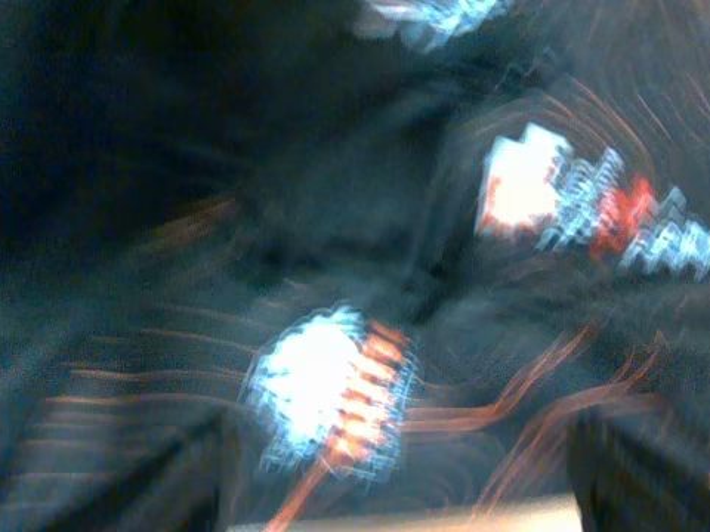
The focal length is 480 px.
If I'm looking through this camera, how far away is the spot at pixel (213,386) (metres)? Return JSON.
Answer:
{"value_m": 0.17}
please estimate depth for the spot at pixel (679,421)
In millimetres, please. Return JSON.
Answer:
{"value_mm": 288}
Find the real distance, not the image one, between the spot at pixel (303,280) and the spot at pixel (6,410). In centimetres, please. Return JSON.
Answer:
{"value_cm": 10}
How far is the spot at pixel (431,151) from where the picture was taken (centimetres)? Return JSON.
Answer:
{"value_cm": 20}
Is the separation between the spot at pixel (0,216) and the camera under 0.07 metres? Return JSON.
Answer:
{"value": false}
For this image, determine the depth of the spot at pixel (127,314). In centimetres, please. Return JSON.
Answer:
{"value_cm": 16}
